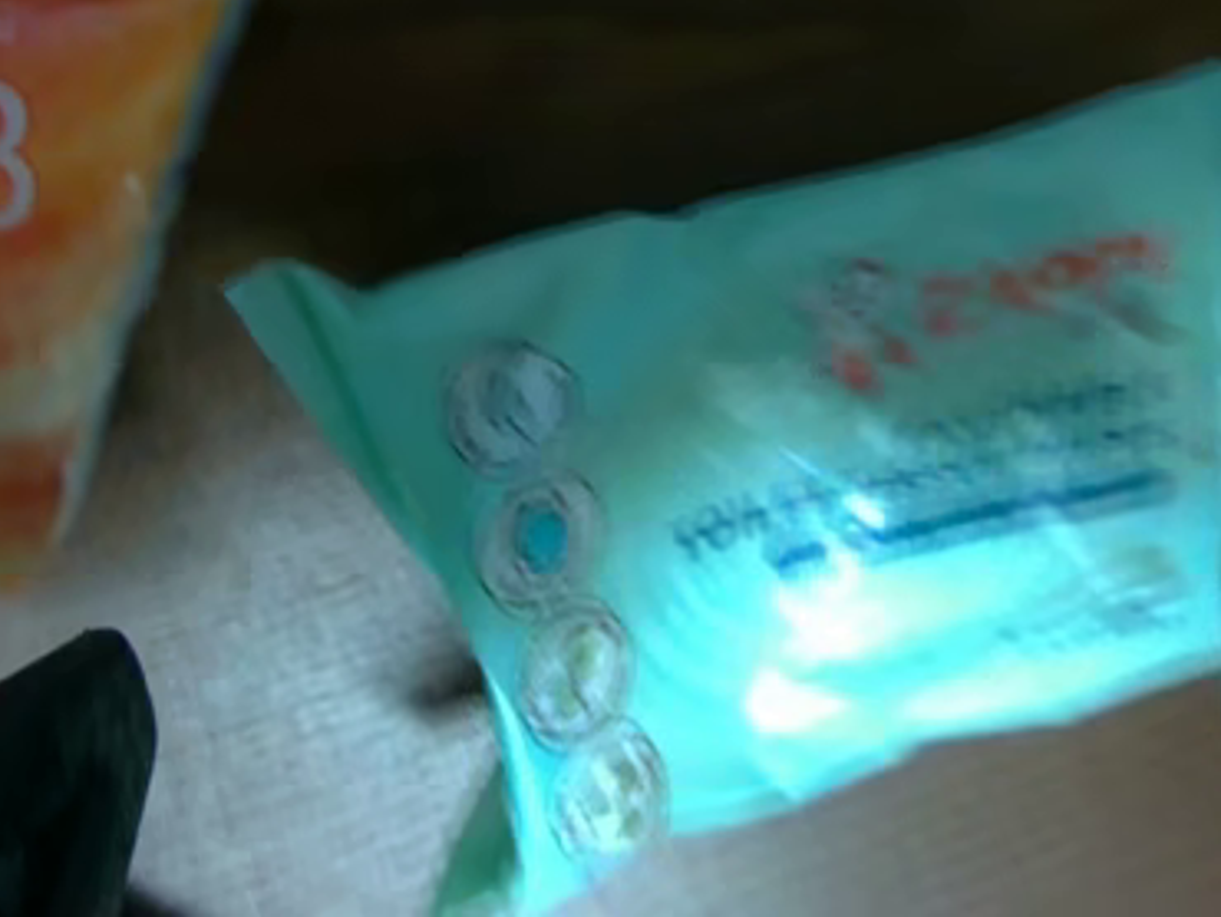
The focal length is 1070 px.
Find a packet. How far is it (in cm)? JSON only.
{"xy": [810, 450], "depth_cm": 11.9}
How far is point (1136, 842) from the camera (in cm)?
17.3
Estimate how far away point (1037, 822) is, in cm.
16.7
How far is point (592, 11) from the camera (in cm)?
13.1
